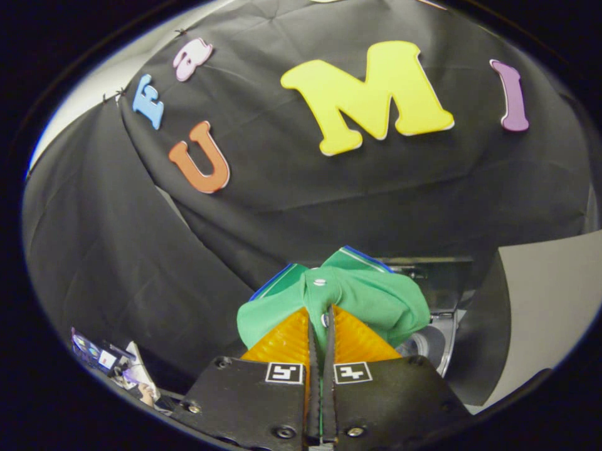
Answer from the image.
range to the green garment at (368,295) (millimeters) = 134
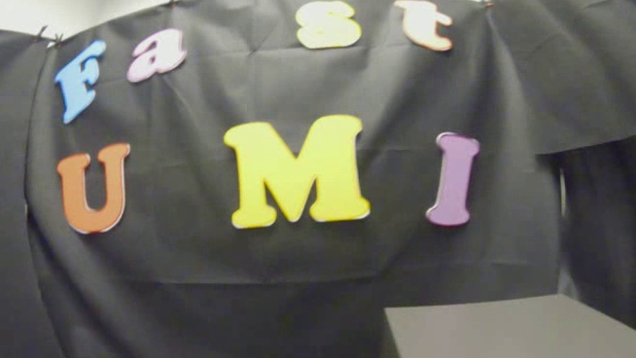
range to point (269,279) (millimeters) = 720
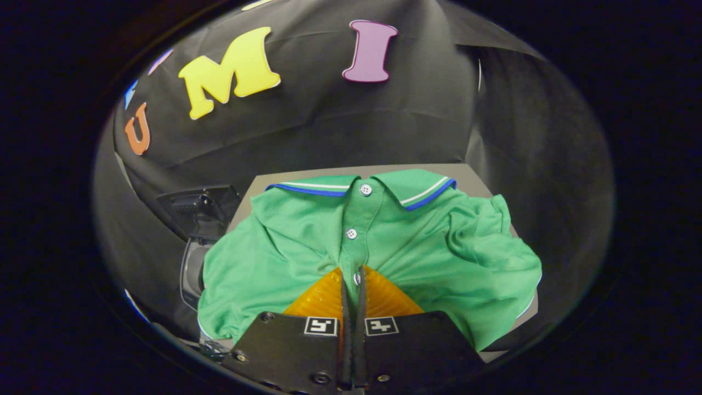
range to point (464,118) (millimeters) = 500
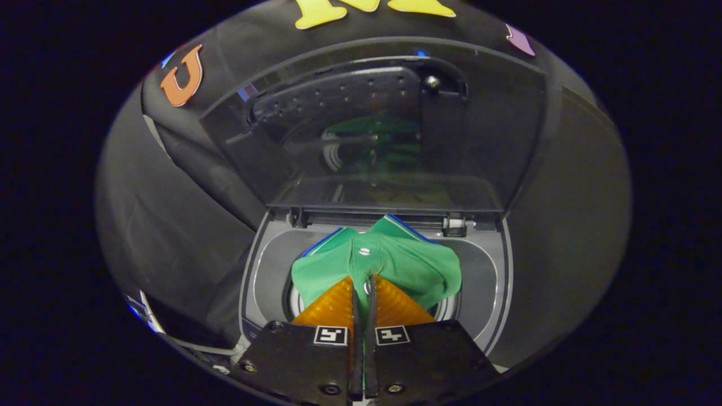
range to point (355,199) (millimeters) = 229
